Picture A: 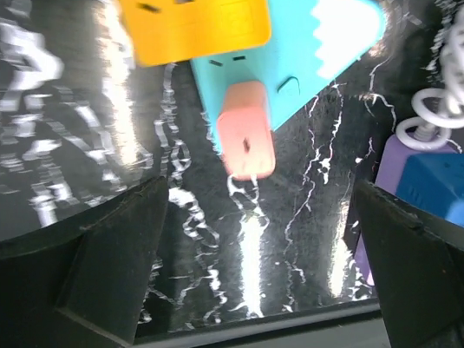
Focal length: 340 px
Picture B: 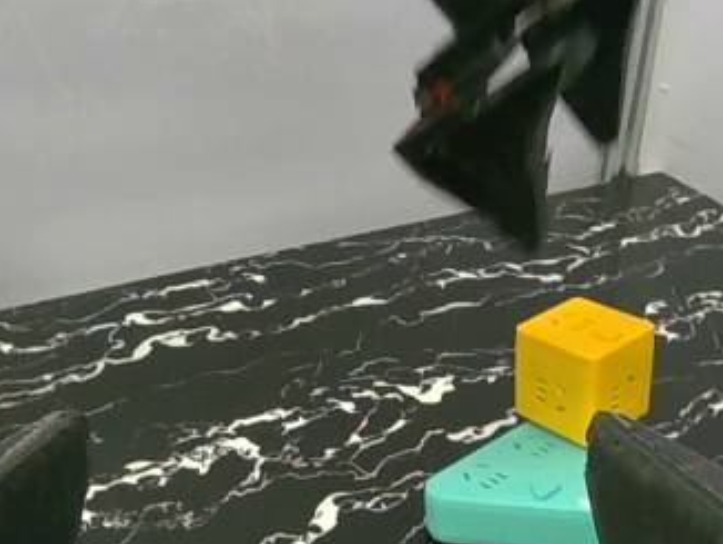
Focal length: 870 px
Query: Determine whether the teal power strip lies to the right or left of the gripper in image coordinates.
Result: right
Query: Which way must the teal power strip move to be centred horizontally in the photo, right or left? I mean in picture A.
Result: left
